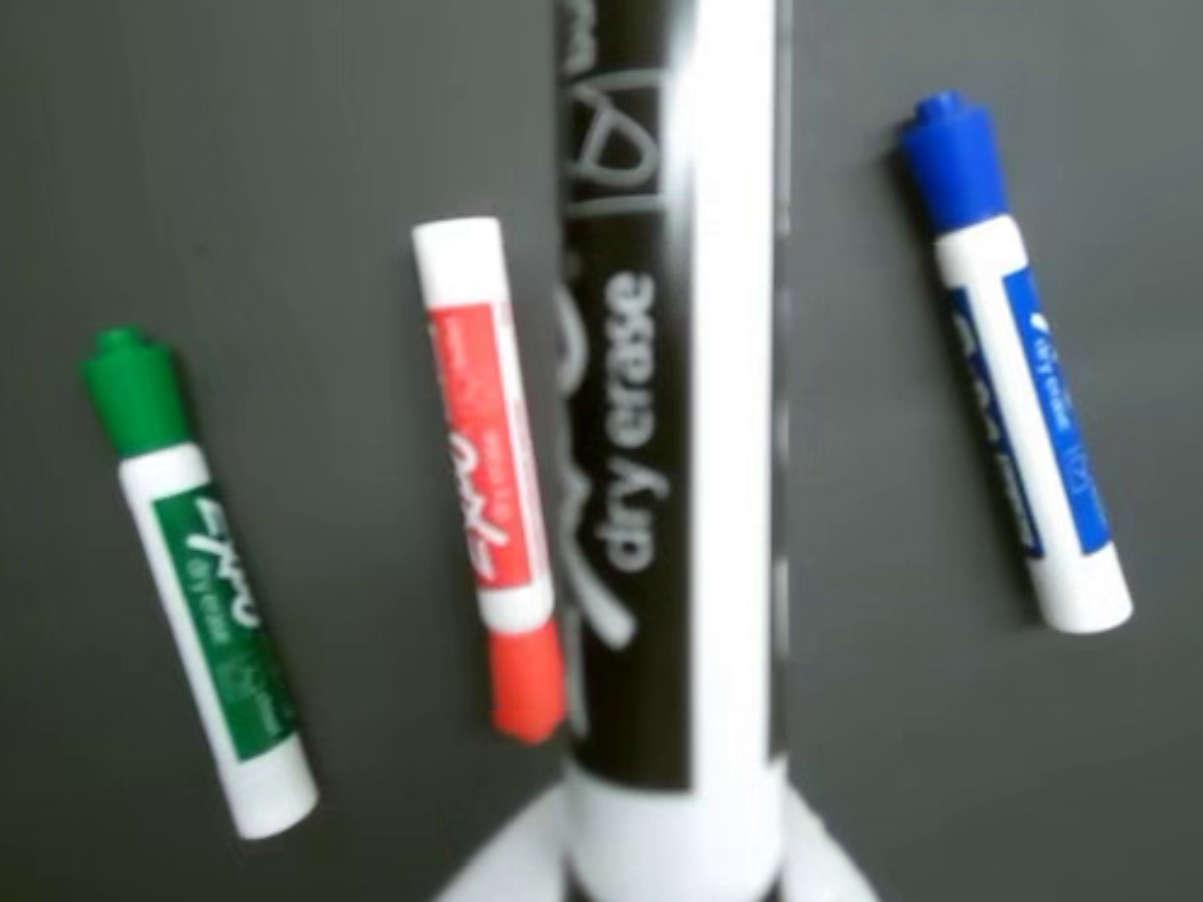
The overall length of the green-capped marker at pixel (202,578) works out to 12.5 cm.
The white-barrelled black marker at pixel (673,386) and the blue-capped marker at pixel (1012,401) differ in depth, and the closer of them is the white-barrelled black marker.
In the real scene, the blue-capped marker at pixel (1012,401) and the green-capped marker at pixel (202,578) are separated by 18.6 cm, point to point.
